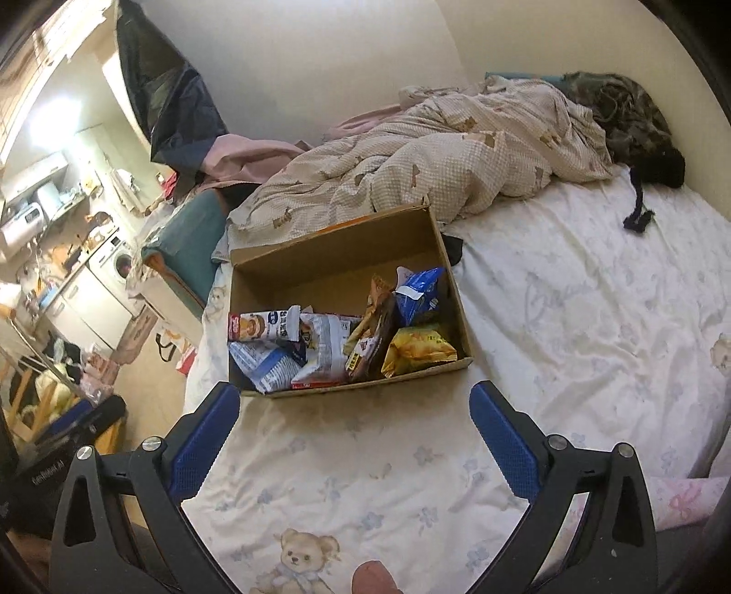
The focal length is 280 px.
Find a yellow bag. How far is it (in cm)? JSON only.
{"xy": [418, 349], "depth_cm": 27.8}
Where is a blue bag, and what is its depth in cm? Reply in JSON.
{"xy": [418, 297], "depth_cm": 27.4}
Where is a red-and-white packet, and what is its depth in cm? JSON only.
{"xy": [262, 326], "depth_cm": 33.1}
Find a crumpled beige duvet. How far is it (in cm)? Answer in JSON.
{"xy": [434, 155], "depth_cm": 47.4}
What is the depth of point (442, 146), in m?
0.471
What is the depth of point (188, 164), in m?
0.815
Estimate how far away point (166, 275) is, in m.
0.592
